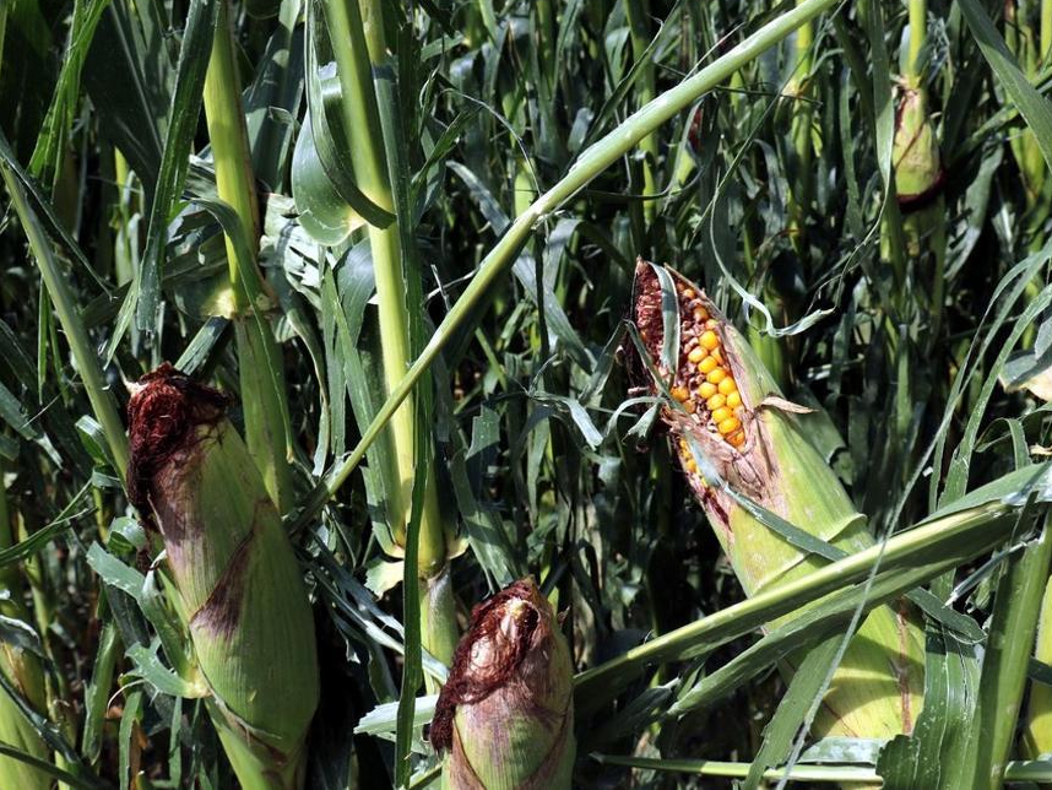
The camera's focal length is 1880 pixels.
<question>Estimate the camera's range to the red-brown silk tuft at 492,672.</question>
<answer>79.6 cm, roughly.</answer>
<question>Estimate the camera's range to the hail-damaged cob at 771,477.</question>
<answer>82.6 cm, roughly.</answer>
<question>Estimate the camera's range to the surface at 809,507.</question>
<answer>82.4 cm, roughly.</answer>
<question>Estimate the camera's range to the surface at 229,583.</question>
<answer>84.4 cm, roughly.</answer>
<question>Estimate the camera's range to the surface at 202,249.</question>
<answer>92.3 cm, roughly.</answer>
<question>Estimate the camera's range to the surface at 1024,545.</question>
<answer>74.8 cm, roughly.</answer>
